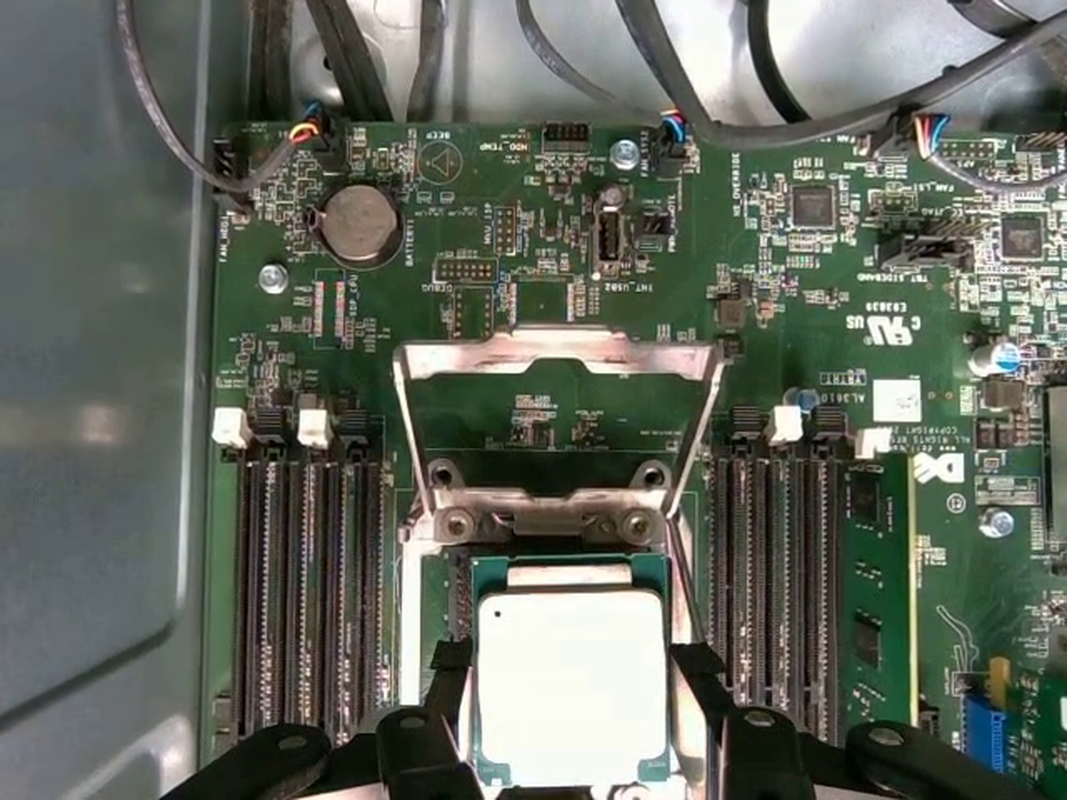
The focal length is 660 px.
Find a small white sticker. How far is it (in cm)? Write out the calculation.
Location: (897, 399)
Endpoints: (874, 400), (921, 400)
Span in pixels = 921 - 874 = 47 px
True span: about 1.3 cm
Depth = focal length * true span / span in pixels = 660 * 1.3 / 47 = 18.3 cm
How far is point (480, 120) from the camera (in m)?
0.196
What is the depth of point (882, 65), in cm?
19.7
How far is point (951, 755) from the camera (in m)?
0.097
